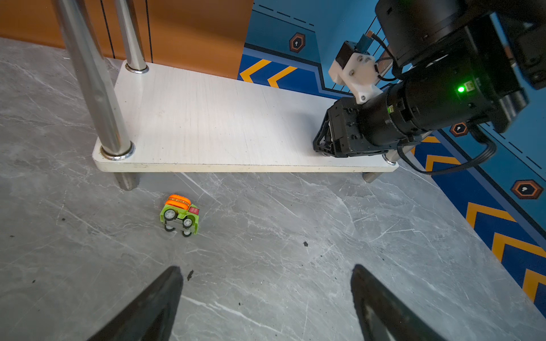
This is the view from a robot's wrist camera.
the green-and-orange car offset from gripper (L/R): 4.0 inches left.
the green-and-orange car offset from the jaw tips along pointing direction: 4.8 inches.
